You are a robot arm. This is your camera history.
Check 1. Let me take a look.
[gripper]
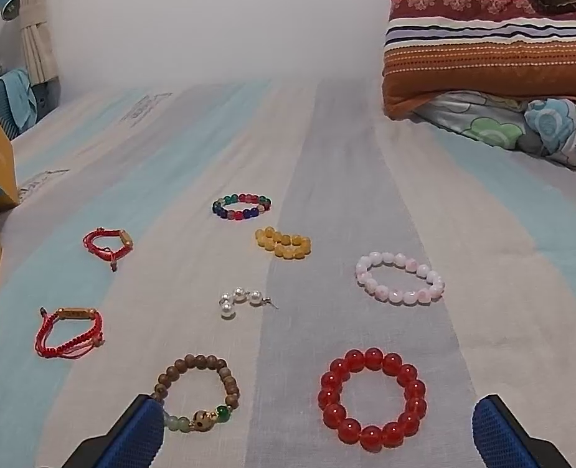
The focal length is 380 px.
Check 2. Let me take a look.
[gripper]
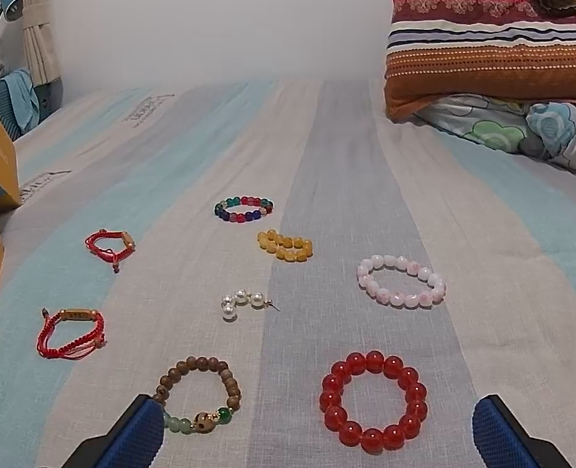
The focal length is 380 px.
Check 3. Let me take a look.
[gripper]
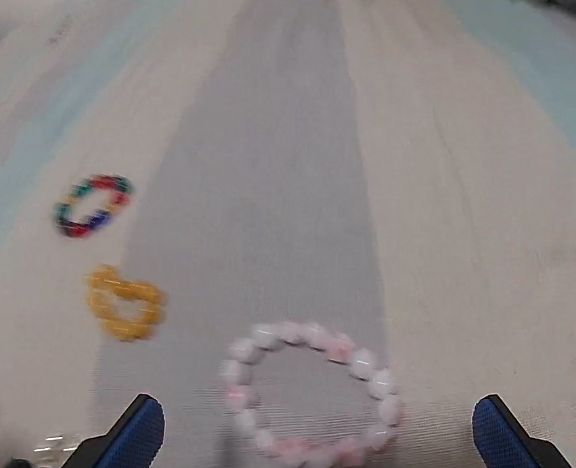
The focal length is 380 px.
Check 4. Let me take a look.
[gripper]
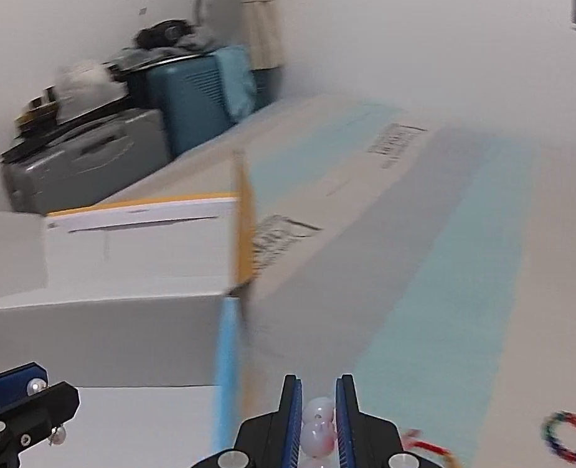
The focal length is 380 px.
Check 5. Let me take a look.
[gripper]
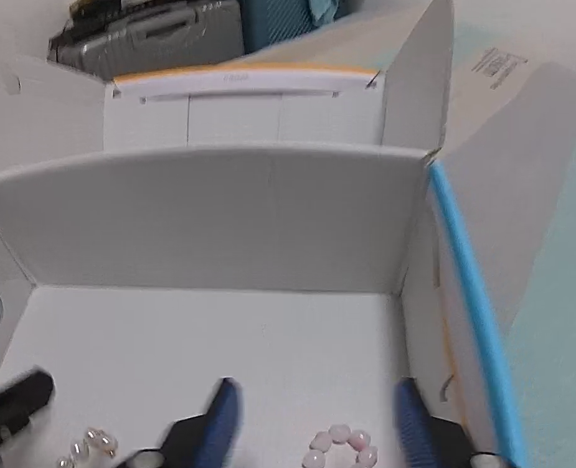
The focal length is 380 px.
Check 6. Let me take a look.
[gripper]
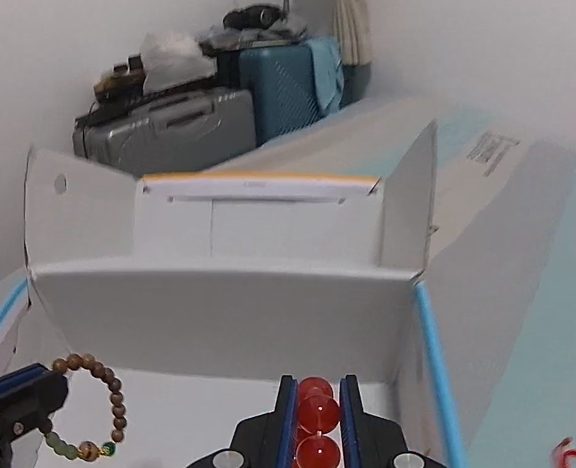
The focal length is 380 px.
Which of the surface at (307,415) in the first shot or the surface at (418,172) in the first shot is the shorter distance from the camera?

The surface at (307,415) in the first shot.

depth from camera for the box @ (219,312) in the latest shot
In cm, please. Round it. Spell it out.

Twenty-nine centimetres.

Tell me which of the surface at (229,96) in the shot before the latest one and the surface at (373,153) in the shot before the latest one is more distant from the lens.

The surface at (229,96) in the shot before the latest one.

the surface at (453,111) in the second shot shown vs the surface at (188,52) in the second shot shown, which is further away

The surface at (188,52) in the second shot shown.

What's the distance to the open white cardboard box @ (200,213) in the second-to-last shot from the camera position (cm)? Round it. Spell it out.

Twenty-four centimetres.

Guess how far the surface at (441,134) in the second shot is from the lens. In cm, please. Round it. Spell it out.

Eighty-four centimetres.

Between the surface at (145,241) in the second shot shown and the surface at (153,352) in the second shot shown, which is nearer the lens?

The surface at (153,352) in the second shot shown.

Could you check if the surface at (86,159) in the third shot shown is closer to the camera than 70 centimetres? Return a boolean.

True

